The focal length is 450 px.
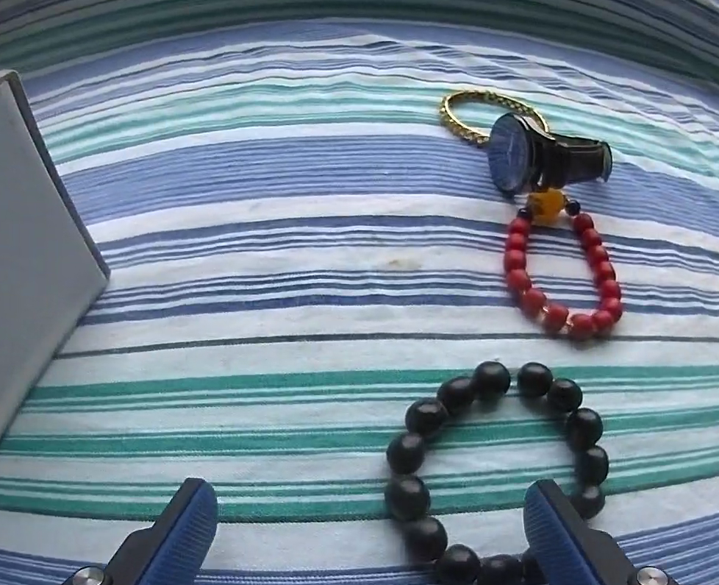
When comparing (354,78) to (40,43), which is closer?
(354,78)

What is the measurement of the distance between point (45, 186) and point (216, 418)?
0.327ft

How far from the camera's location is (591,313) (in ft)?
0.551

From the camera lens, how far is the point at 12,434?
129mm

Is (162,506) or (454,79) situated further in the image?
(454,79)

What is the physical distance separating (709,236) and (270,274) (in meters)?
0.242

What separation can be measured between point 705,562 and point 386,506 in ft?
0.399

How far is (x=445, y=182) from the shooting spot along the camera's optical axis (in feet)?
0.691

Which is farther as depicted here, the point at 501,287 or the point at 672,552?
the point at 501,287

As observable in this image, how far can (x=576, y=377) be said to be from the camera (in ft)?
0.493

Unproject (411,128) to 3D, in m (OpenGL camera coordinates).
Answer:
(0.028, 0.092, -0.242)

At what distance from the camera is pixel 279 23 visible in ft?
1.160

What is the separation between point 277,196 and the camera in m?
0.202

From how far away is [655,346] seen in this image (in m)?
0.160

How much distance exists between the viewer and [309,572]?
0.109 metres

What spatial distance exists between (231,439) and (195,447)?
0.48 inches

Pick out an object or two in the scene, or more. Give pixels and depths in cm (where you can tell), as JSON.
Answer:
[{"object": "red bead bracelet", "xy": [564, 274]}, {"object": "black bead bracelet", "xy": [495, 477]}, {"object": "gold chain bracelet", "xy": [465, 116]}, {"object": "dark watch", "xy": [542, 153], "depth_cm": 18.2}]

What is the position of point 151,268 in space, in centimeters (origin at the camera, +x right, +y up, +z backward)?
(-8.7, 1.2, -17.6)
